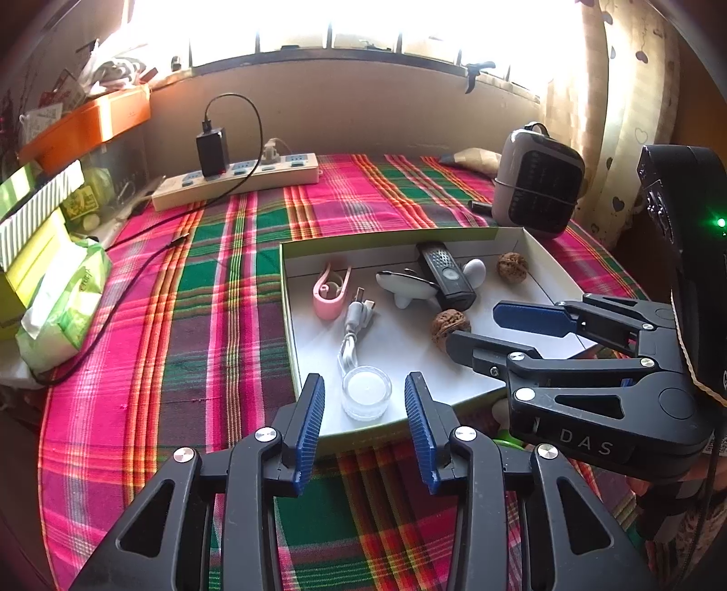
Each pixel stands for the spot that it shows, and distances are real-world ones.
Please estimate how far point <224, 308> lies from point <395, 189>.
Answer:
277 millimetres
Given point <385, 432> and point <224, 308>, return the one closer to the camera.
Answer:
point <385, 432>
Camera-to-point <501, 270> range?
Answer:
230 millimetres
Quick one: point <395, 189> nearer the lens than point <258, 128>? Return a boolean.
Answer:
true
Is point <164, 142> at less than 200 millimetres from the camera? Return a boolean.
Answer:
false
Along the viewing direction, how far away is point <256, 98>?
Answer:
390 millimetres
